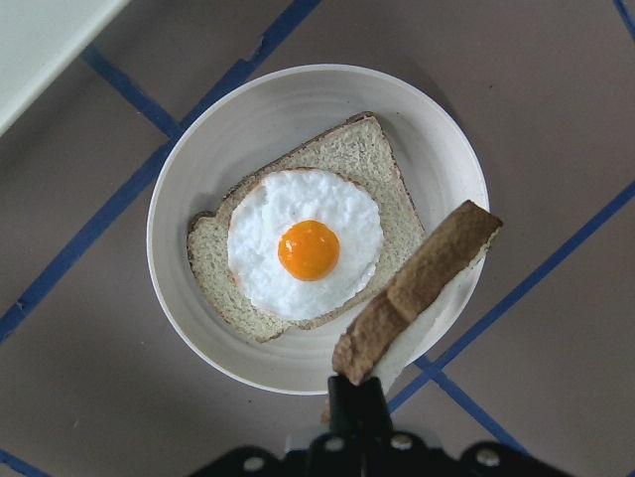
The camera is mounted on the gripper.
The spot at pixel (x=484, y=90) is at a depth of 278 millimetres.
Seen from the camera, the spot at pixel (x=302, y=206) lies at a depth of 252 millimetres.
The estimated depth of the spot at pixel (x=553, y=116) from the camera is 291 millimetres.
